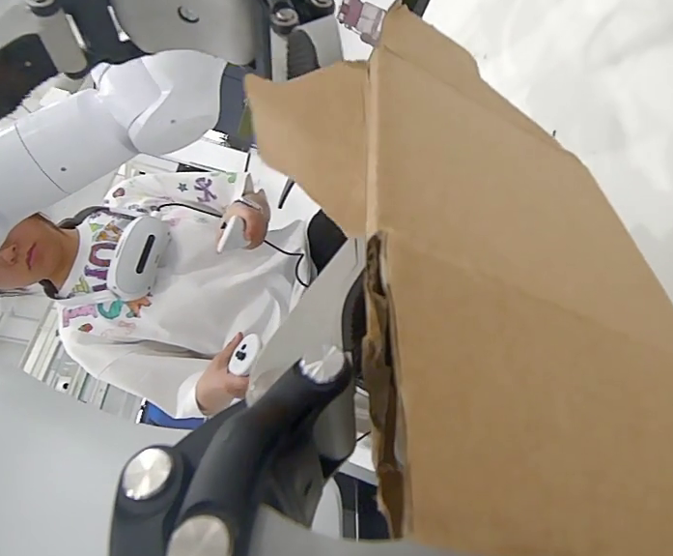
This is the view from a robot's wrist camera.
Query: depth from camera for point (155, 229)
Result: 915mm
Query: Need depth of point (557, 46) from the camera.
Result: 290mm
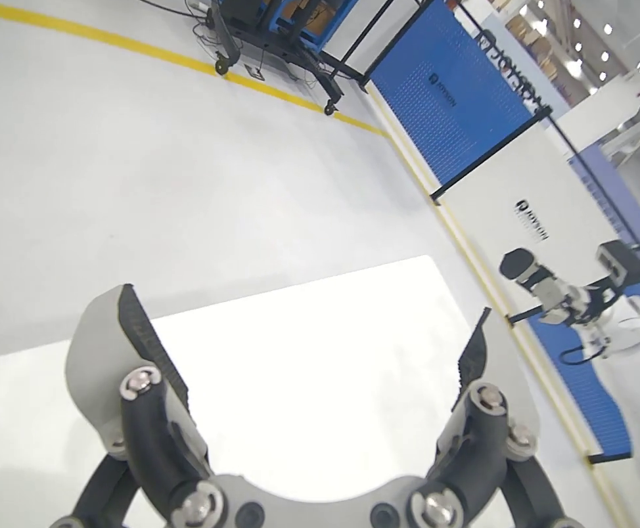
Query: depth from camera for point (575, 52)
Result: 4076mm
Query: Need depth of point (68, 132) from the camera.
Result: 1060mm
